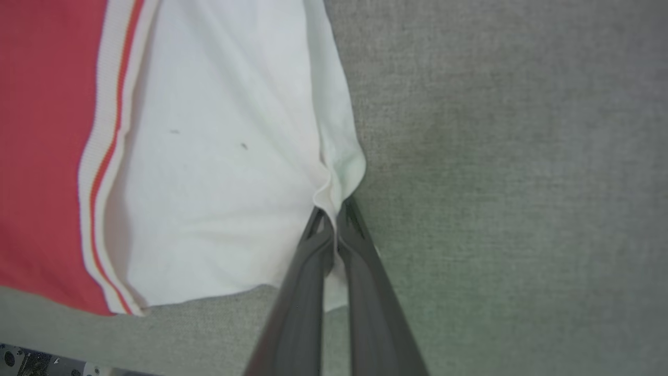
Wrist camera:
Q1. From this vantage point, how far off is the spot at pixel <416, 133>, in millimeters? No need to be exact. Leave out the unit.
A1. 103

Q2. Give me the range from the camera to the spot at pixel <359, 28>. (Unit: millimeters) No need to be exact. Leave out the unit.
A2. 100

Q3. Is the spot at pixel <479, 21> in excess of 39 mm from the lens? Yes or no?
A3. Yes

